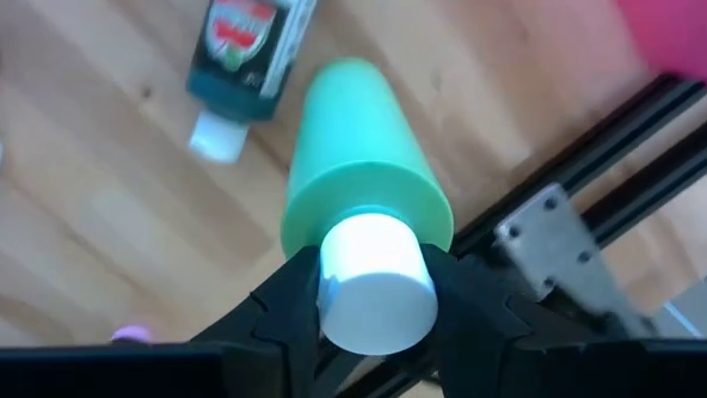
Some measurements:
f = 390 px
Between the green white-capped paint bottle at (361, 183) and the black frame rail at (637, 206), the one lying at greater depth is the black frame rail.
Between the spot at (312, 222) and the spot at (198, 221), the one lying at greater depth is the spot at (198, 221).
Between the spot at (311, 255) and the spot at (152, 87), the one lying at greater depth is the spot at (152, 87).
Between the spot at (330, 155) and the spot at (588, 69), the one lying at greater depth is the spot at (588, 69).
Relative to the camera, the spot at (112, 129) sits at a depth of 8.9 inches.
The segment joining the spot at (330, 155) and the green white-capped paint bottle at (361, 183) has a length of 0.5 inches.
